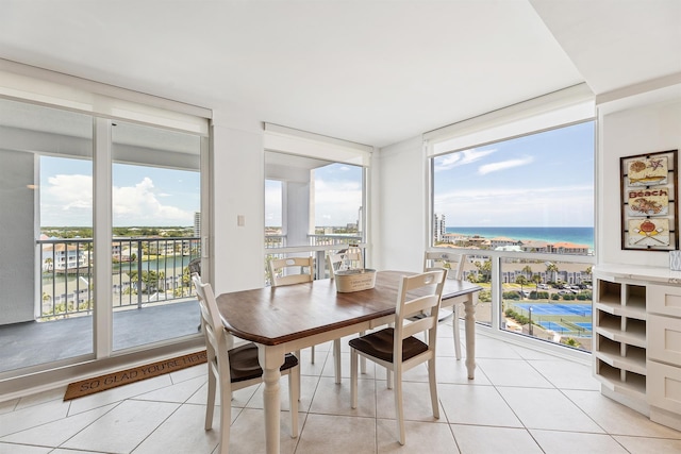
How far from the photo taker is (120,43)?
188 centimetres

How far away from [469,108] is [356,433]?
121 inches

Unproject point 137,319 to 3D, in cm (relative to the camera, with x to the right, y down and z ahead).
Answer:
(-214, 98, 299)

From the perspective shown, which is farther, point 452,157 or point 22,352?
point 452,157

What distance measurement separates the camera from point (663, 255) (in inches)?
79.4

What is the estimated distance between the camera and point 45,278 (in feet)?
7.98

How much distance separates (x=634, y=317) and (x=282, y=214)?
3349 millimetres

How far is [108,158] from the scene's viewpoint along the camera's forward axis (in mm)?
2533

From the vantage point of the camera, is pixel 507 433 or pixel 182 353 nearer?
pixel 507 433

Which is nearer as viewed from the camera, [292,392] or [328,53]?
[292,392]

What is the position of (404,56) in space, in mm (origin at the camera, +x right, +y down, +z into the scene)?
(467, -1236, 2055)

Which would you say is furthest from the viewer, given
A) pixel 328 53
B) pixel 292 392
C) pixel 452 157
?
pixel 452 157

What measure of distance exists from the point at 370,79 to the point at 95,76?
2.23 meters

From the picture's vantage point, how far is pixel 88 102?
7.75 ft

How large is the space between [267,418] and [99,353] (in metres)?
2.12

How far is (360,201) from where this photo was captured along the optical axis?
4.44m

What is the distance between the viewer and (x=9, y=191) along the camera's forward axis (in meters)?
2.20

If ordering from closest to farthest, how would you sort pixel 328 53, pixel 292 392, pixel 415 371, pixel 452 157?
pixel 292 392
pixel 328 53
pixel 415 371
pixel 452 157

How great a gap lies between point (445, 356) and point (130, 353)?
2903mm

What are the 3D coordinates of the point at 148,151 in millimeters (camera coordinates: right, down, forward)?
(-1914, -753, 2820)

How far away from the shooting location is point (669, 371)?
1.69 metres

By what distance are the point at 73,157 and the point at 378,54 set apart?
268cm

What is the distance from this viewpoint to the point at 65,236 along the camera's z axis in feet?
8.02
